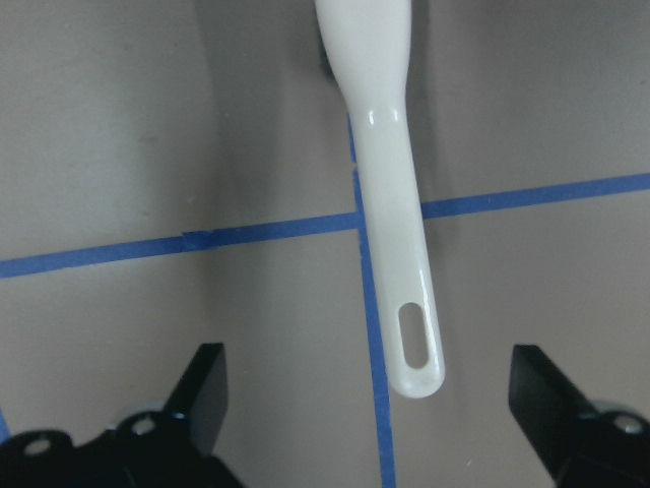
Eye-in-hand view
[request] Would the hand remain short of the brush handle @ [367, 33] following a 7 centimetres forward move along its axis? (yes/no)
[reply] No.
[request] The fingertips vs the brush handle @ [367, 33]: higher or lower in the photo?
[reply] Lower.
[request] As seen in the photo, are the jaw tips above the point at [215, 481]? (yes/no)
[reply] Yes.
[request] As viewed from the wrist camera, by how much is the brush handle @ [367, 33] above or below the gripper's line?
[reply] Up by 11.2 centimetres.
